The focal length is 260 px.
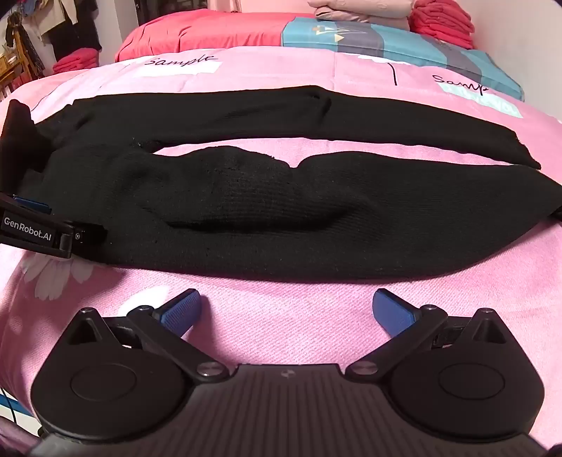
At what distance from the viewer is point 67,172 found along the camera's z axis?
0.652ft

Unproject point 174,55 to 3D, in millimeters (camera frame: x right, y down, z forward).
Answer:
(-260, -395, 467)

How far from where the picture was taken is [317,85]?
31.6cm

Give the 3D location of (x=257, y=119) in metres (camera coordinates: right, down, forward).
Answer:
(-0.033, -0.122, 0.280)

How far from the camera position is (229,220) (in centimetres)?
15.2

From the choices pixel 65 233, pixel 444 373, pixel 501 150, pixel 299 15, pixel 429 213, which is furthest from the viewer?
pixel 299 15

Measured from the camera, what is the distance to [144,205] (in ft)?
0.604

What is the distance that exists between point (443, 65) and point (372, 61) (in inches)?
22.28

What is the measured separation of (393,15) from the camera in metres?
0.814

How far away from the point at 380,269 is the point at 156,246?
14.0cm

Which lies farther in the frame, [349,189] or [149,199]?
[149,199]

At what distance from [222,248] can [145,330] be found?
0.084 m

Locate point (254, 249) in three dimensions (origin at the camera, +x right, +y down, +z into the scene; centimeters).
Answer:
(-1.9, 1.3, 15.0)

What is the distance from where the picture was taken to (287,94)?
1.022 feet

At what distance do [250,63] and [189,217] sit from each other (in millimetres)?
381

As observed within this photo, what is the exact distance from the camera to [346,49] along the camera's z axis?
29.29 inches

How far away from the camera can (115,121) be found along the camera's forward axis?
0.307m

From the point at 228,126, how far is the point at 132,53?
1.040m

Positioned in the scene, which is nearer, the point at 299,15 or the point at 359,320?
the point at 359,320

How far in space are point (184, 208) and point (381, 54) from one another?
909mm

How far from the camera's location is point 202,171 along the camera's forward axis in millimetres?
188

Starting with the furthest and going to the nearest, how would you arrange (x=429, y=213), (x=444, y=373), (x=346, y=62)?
(x=346, y=62), (x=429, y=213), (x=444, y=373)

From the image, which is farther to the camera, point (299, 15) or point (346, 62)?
point (299, 15)
